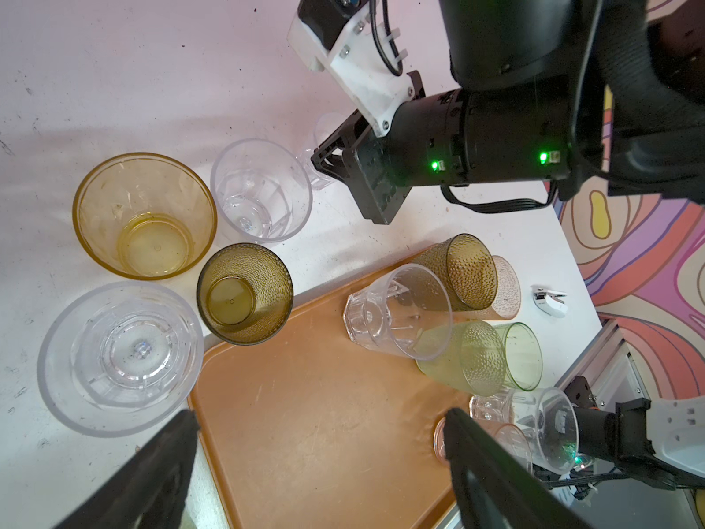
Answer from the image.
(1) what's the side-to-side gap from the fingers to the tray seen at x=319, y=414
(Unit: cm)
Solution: 0.2 centimeters to the right
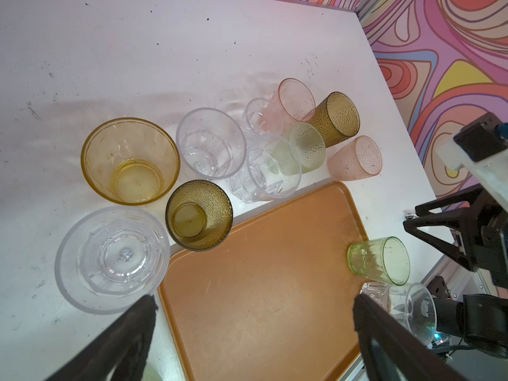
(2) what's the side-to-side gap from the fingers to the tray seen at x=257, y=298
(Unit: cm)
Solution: 0.8 centimeters to the right
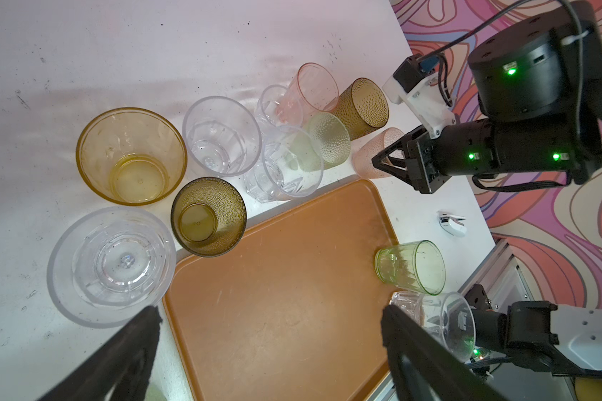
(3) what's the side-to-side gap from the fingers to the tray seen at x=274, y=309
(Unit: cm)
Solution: 0.8 centimeters to the right
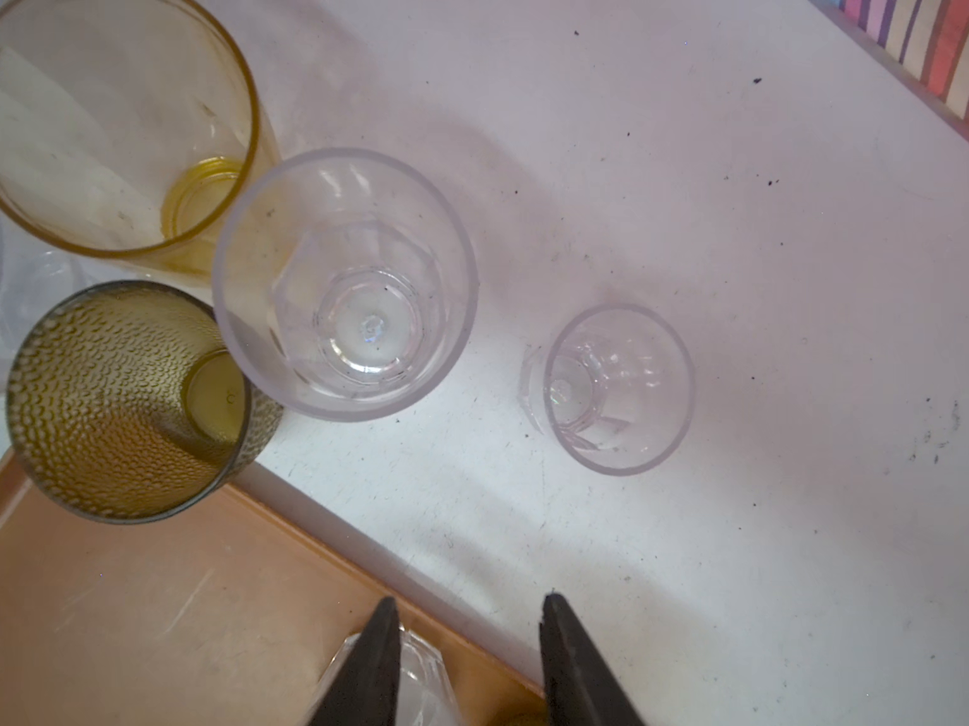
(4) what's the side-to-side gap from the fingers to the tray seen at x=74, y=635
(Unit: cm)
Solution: 18.0 centimeters to the left
